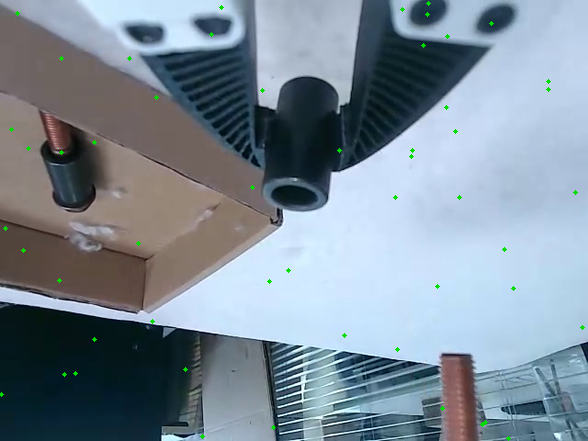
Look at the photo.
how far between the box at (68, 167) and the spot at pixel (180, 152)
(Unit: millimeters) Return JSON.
{"estimate_mm": 63}

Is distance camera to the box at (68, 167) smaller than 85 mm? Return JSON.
{"estimate": false}

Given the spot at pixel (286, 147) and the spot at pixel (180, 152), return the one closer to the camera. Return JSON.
{"estimate": "spot at pixel (286, 147)"}

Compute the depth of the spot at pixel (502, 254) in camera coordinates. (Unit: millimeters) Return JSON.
{"estimate_mm": 330}

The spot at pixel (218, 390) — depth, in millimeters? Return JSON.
{"estimate_mm": 1466}

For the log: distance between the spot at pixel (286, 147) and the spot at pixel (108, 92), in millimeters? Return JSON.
{"estimate_mm": 95}

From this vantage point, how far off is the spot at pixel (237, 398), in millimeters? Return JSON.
{"estimate_mm": 1378}

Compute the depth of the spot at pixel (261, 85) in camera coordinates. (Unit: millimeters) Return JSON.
{"estimate_mm": 185}

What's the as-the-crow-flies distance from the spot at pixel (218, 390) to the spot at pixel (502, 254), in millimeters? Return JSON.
{"estimate_mm": 1336}

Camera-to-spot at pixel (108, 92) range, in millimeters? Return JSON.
{"estimate_mm": 169}

